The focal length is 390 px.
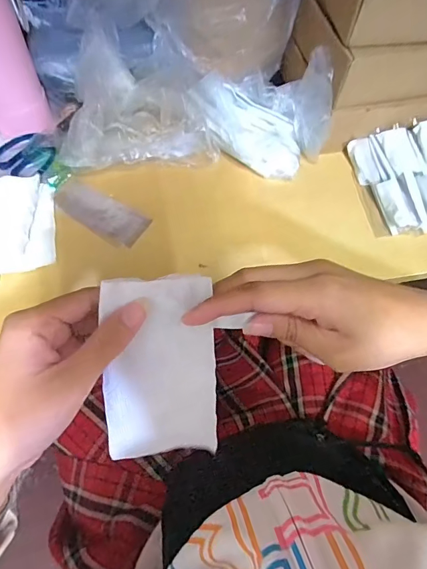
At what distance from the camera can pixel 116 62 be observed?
514 mm

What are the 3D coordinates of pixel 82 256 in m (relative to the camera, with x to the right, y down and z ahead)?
(-0.161, -0.035, 0.481)

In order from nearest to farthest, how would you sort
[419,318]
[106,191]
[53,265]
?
[419,318]
[53,265]
[106,191]

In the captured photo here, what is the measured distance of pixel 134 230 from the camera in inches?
19.57

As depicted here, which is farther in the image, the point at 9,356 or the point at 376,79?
the point at 376,79

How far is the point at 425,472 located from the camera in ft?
1.419

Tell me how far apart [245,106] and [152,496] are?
0.522 metres

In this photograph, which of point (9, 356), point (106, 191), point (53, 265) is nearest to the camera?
point (9, 356)

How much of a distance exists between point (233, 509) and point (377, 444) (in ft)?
0.822

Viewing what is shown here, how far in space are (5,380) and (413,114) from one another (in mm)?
599

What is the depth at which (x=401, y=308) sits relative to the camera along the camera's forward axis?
0.222m

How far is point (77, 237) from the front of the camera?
19.28 inches

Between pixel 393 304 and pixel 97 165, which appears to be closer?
pixel 393 304

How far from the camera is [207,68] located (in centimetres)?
56.0

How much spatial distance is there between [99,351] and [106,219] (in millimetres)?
318

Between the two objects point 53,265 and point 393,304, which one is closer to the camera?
point 393,304

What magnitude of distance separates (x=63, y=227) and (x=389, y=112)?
1.538 ft

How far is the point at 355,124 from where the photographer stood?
21.60 inches

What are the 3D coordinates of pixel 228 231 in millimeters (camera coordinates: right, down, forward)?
(20, -69, 510)

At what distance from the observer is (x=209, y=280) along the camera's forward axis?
9.52 inches

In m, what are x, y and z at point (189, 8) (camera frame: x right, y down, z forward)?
(-0.031, -0.348, 0.494)

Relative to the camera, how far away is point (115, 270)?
0.474 m

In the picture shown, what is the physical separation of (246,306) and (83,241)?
1.078 feet
